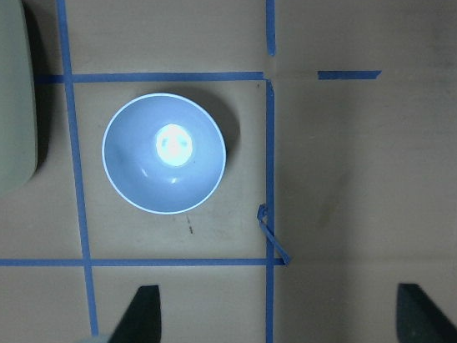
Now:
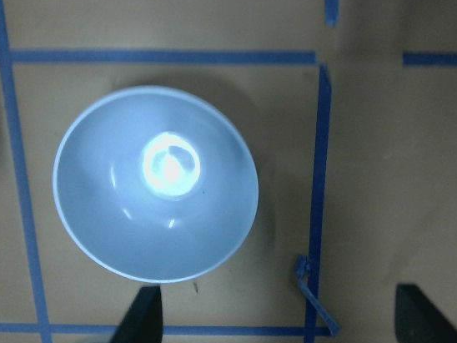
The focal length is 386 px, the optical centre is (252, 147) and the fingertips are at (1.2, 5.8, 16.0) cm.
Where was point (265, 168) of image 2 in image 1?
[234, 146]
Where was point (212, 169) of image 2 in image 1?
[199, 147]
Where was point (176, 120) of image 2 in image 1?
[176, 115]
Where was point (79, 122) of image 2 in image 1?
[117, 115]
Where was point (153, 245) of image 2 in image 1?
[162, 193]
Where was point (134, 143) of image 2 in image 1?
[150, 131]
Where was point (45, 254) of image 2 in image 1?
[90, 208]
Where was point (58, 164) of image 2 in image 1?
[105, 141]
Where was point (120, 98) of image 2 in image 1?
[143, 100]
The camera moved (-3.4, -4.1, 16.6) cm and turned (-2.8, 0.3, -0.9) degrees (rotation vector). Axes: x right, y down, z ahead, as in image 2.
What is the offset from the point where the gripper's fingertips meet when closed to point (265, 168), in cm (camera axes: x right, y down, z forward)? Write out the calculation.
In image 1: (234, 146)
Lens distortion: small
Corrected for the turn = (234, 146) rotated by (2.8, -0.3, 0.9) degrees = (232, 127)
Disparity in y = 127 - 168 = -41 px
Pixels from centre = 127 - 147 = -20 px
Depth = (focal length · move down - pixels from centre · move ahead) / disparity = (386 · (-4.1) - (-20) · 16.6) / (-41) = (-1582.6 - (-332)) / (-41) = -1250.6 / (-41) = 30.5 cm
Right of the camera = (x - centre x) · depth / focal length = (265 - 252) · 30.5 / 386 = 1.0 cm
Down from the camera = (y - centre y) · depth / focal length = (168 - 147) · 30.5 / 386 = 1.7 cm
From the fingertips = (right, down, depth) - fingertips = (1.0, 1.7, 30.5) - (1.2, 5.8, 16.0) = (-0.2, -4.1, 14.5) cm
Between the fingers? no
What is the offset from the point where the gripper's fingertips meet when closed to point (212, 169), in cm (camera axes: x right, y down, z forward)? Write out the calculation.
In image 1: (199, 147)
Lens distortion: small
Corrected for the turn = (199, 147) rotated by (2.8, -0.3, 0.9) degrees = (197, 127)
Disparity in y = 127 - 169 = -42 px
Pixels from centre = 127 - 147 = -20 px
Depth = (focal length · move down - pixels from centre · move ahead) / disparity = (386 · (-4.1) - (-20) · 16.6) / (-42) = (-1582.6 - (-332)) / (-42) = -1250.6 / (-42) = 29.8 cm
Right of the camera = (x - centre x) · depth / focal length = (212 - 252) · 29.8 / 386 = -3.1 cm
Down from the camera = (y - centre y) · depth / focal length = (169 - 147) · 29.8 / 386 = 1.7 cm
From the fingertips = (right, down, depth) - fingertips = (-3.1, 1.7, 29.8) - (1.2, 5.8, 16.0) = (-4.3, -4.1, 13.8) cm
Between the fingers? no
